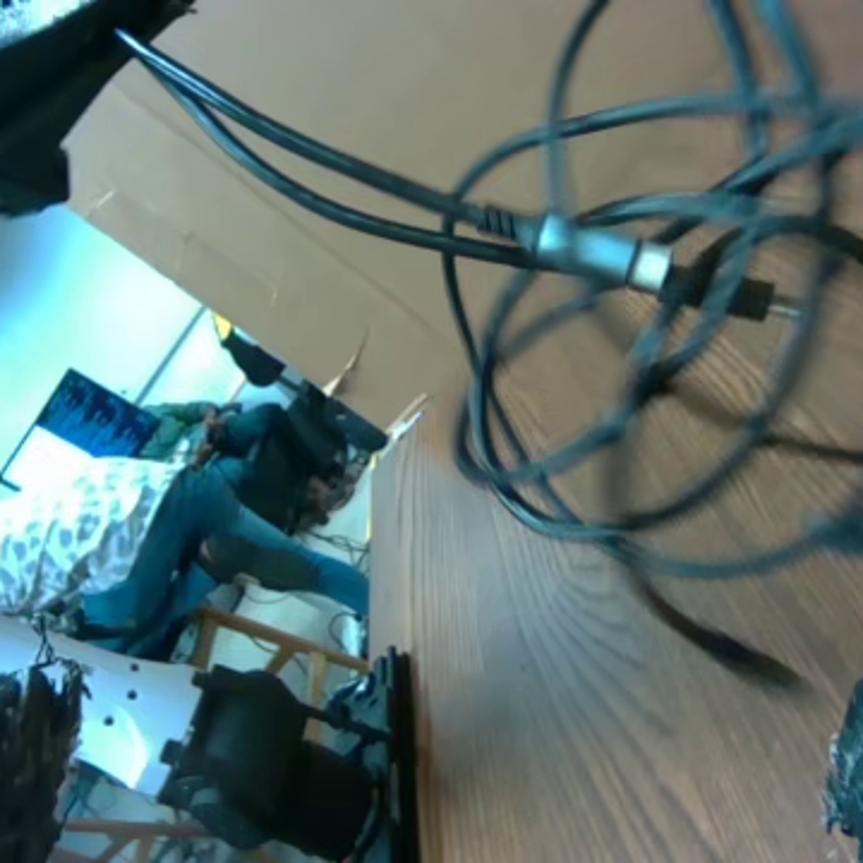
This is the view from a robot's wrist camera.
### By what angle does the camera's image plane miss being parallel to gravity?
19 deg.

